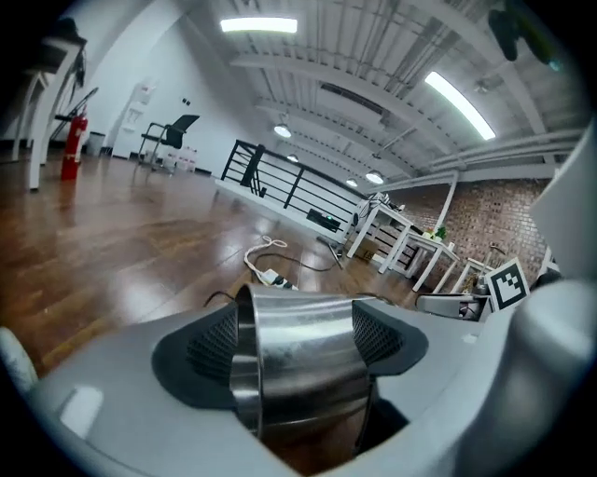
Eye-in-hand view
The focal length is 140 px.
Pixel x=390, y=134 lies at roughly 8 feet from the camera.
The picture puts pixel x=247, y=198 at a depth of 8 feet.
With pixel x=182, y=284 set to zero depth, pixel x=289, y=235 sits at 3 feet.
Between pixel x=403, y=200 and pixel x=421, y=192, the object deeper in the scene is pixel x=403, y=200.
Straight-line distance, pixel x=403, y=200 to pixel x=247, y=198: 15 feet.
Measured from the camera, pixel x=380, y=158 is 11 feet away.
